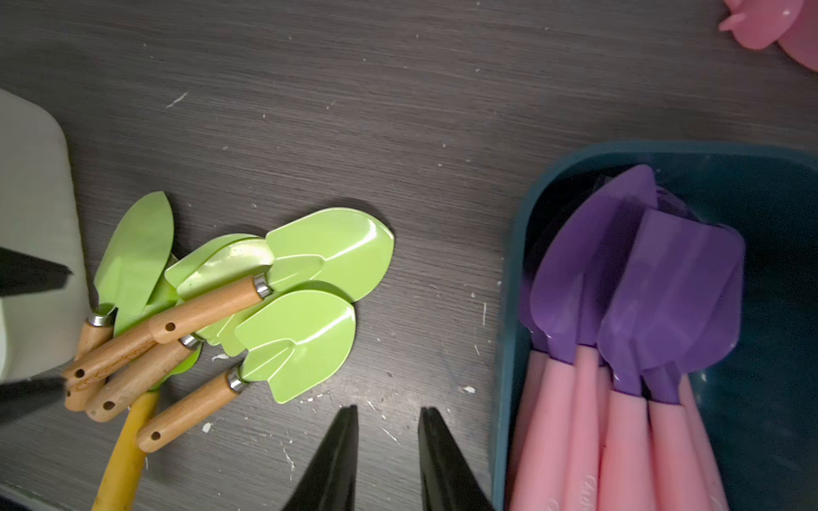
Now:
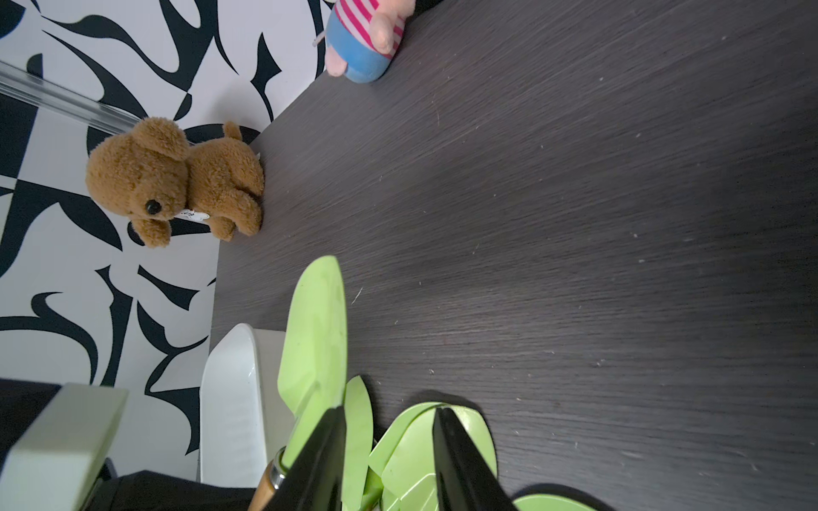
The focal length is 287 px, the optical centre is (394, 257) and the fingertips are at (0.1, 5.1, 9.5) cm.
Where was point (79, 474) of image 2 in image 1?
out of view
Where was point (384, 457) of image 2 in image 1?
[185, 272]
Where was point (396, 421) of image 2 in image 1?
[204, 245]
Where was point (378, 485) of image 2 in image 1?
[170, 297]
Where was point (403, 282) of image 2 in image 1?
[244, 107]
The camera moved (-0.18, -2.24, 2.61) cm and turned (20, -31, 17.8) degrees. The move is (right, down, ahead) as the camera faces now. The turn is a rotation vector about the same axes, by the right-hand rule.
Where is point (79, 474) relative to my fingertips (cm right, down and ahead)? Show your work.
In image 1: out of view, so can't triangulate
Estimated depth ≈ 8.7 cm
Right of the camera ≈ -9.6 cm
Down from the camera ≈ 6.2 cm
Offset = (right, down, depth) − fingertips = (-9.6, 6.2, 8.7) − (0.1, 5.1, 9.5) = (-9.7, 1.1, -0.8) cm
If I closed now, would that point be between the fingertips? no
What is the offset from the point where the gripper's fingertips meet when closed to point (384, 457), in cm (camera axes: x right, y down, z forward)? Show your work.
In image 1: (185, 272)
Lens distortion: small, but non-square pixels can throw off triangulation
Estimated depth ≈ 23.9 cm
Right of the camera ≈ -0.8 cm
Down from the camera ≈ 15.5 cm
Offset = (right, down, depth) − fingertips = (-0.8, 15.5, 23.9) − (0.1, 5.1, 9.5) = (-0.9, 10.4, 14.4) cm
If I closed now, would that point be between the fingertips? no
